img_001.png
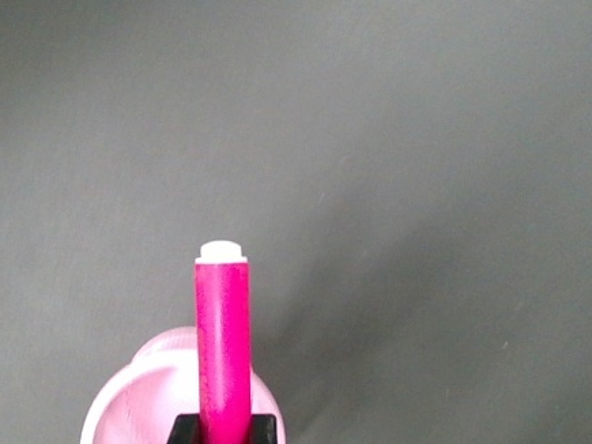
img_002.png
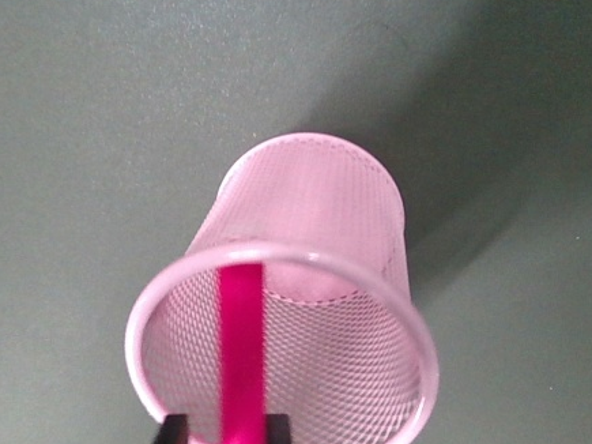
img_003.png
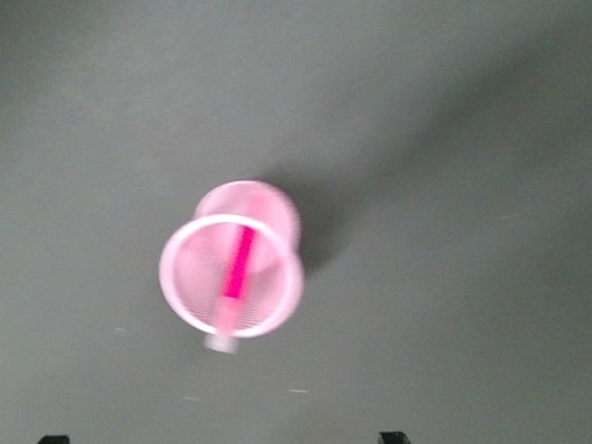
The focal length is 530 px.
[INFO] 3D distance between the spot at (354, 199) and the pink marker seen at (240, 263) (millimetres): 111
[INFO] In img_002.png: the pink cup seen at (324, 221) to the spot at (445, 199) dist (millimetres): 90
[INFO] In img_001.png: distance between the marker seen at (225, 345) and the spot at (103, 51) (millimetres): 244
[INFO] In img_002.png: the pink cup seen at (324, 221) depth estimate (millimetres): 147
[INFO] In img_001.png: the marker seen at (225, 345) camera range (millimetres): 143
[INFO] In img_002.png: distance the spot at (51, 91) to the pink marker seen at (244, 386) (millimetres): 154
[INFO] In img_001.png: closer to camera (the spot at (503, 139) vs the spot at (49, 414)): spot at (49, 414)
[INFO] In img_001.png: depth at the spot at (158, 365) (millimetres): 223
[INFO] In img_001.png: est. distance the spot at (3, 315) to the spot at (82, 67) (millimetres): 156
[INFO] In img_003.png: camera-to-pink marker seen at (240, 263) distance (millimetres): 375
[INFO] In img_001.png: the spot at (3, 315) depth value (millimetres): 298
